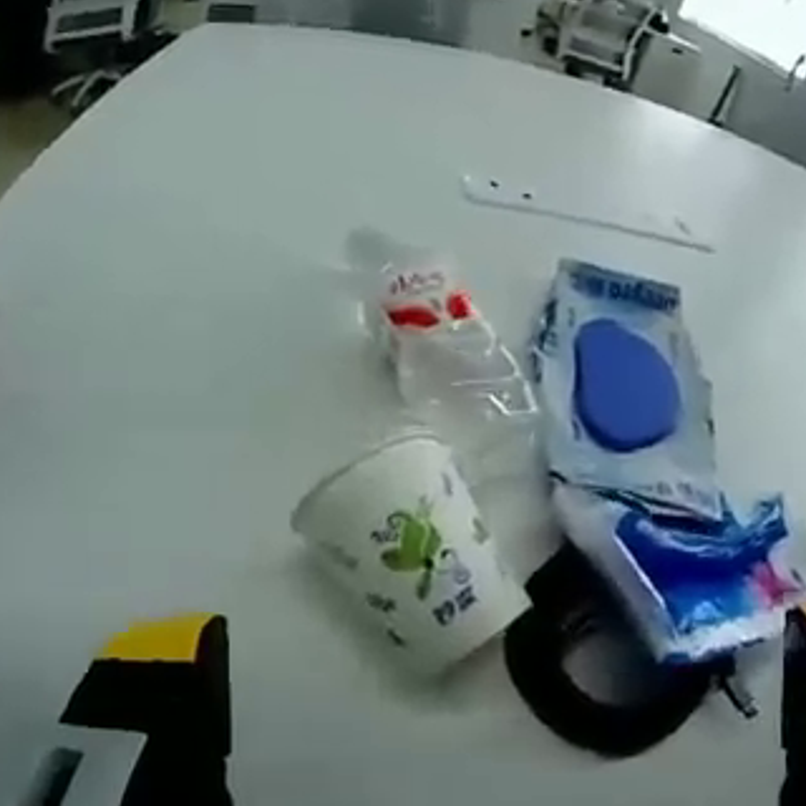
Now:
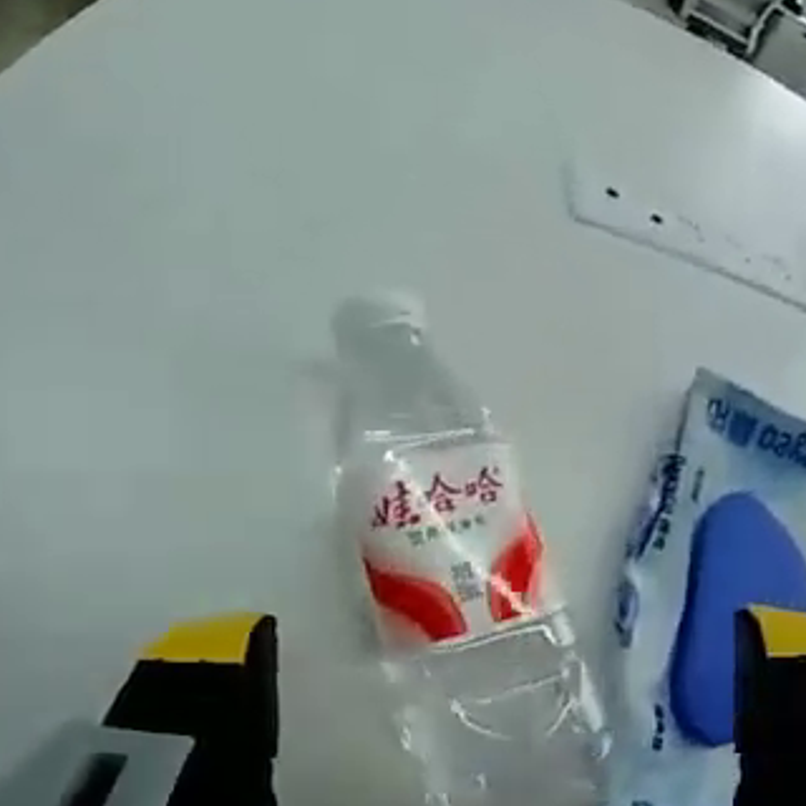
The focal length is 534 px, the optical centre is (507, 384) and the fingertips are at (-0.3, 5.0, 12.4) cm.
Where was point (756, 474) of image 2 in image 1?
[613, 310]
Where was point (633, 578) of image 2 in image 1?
[538, 353]
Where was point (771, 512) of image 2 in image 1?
[631, 331]
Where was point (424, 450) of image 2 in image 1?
[407, 267]
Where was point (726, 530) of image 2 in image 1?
[597, 338]
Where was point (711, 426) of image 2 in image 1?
[574, 288]
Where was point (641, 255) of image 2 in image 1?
[517, 216]
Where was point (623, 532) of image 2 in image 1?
[529, 343]
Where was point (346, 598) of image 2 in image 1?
[372, 375]
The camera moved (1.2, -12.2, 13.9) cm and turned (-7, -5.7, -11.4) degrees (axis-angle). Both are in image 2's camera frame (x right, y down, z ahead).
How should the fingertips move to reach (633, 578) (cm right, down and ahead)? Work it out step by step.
Match in image 1: (538, 353)
Lens distortion: small
Corrected for the turn = (538, 353) rotated by (7, 5.7, 11.4) degrees = (605, 299)
Parallax in y = 299 - 578 = -279 px
Pixels from centre = 299 - 384 = -85 px
Depth = (focal length · move down - pixels from centre · move ahead) / parallax = (534 · (-12.2) - (-85) · 13.9) / (-279) = (-6514.8 - (-1181.5)) / (-279) = -5333.3 / (-279) = 19.1 cm
Right of the camera ≈ 4.8 cm
Down from the camera ≈ 7.4 cm
Offset = (right, down, depth) - fingertips = (4.8, 7.4, 19.1) - (-0.3, 5.0, 12.4) = (5.1, 2.4, 6.7) cm
Between the fingers? no
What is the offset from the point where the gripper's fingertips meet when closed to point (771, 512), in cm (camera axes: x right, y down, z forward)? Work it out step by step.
Match in image 1: (631, 331)
Lens distortion: too large to triangulate
Estimated depth ≈ 22.0 cm
Right of the camera ≈ 12.2 cm
Down from the camera ≈ 5.9 cm
Offset = (right, down, depth) - fingertips = (12.2, 5.9, 22.0) - (-0.3, 5.0, 12.4) = (12.5, 0.9, 9.6) cm
Between the fingers? no
